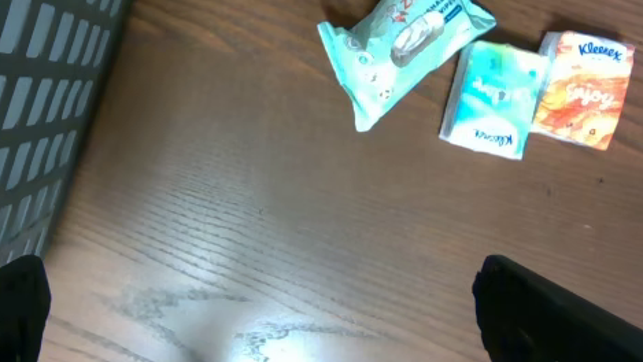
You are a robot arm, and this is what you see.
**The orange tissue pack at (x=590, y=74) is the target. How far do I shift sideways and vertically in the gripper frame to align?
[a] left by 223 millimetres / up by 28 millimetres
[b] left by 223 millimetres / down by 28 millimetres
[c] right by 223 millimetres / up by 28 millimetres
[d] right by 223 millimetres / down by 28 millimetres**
d

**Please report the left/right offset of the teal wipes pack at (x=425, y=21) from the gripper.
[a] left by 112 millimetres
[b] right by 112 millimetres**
b

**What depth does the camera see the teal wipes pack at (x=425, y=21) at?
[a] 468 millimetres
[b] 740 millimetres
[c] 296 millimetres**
c

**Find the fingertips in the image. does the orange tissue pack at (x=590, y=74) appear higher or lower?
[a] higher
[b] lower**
a

